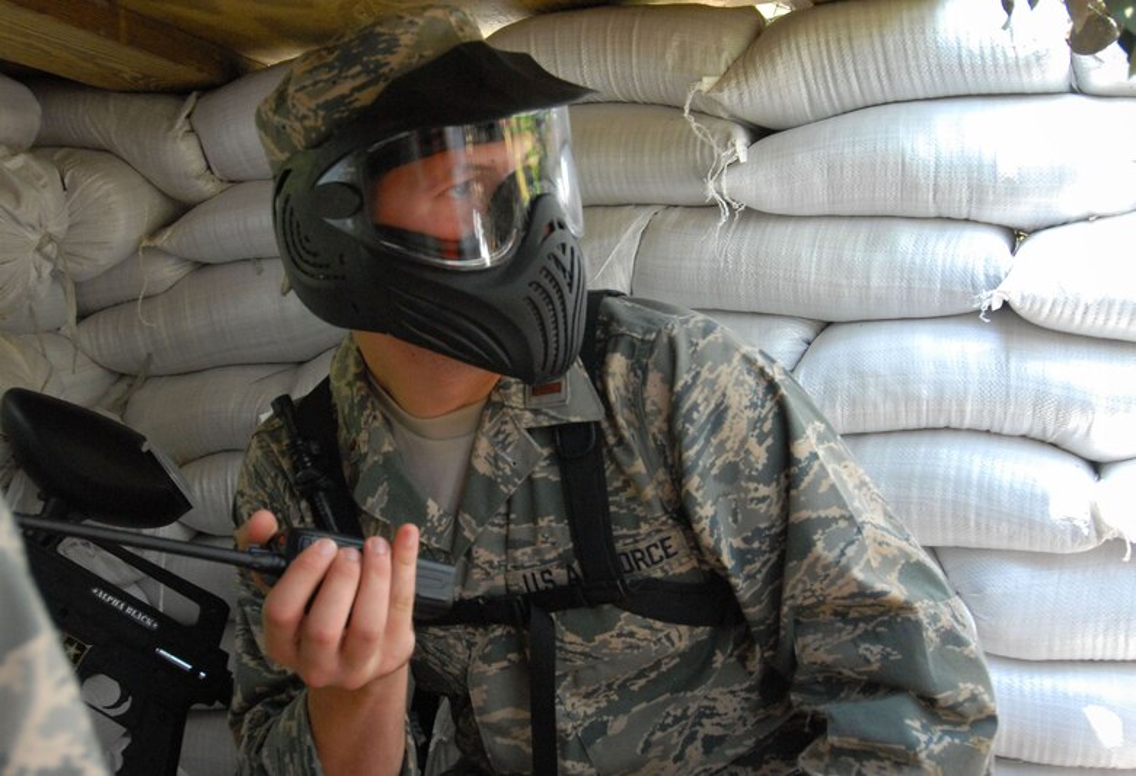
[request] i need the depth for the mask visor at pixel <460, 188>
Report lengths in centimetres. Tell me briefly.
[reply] Somewhere near 145 centimetres.
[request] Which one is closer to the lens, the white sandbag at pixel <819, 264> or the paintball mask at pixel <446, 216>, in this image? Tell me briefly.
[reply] The paintball mask, it seems.
